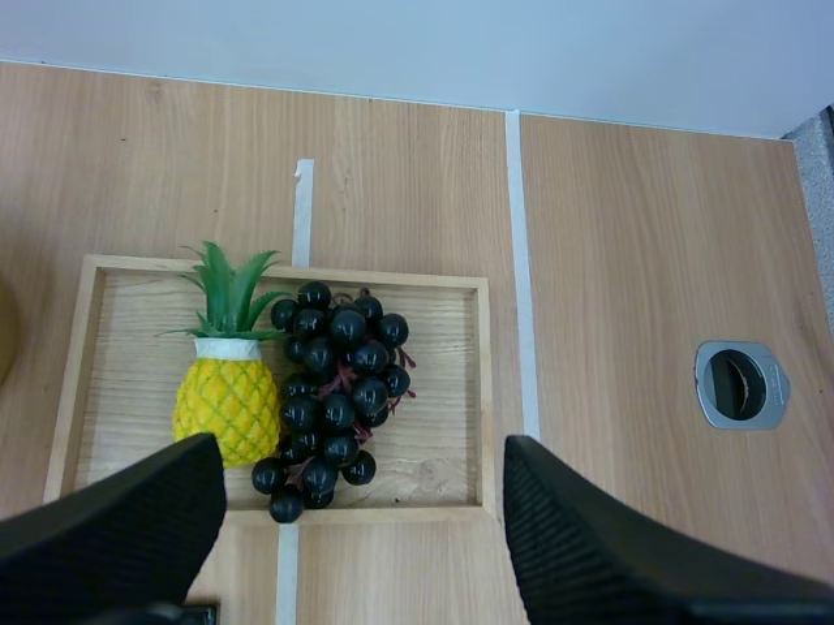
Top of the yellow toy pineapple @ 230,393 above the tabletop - 7.2 centimetres.
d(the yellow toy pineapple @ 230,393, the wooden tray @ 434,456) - 14.0 centimetres.
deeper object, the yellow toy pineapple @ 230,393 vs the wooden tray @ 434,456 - The wooden tray.
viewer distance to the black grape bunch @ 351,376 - 29.7 centimetres.
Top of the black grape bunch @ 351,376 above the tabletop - 6.9 centimetres.
